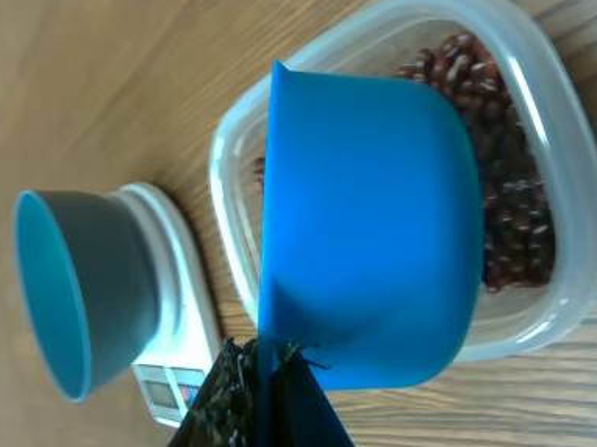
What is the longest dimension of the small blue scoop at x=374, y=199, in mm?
I'd guess 73 mm.

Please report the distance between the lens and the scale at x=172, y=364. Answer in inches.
17.0 in from the camera.

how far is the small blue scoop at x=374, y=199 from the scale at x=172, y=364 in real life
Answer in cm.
That's roughly 37.1 cm.

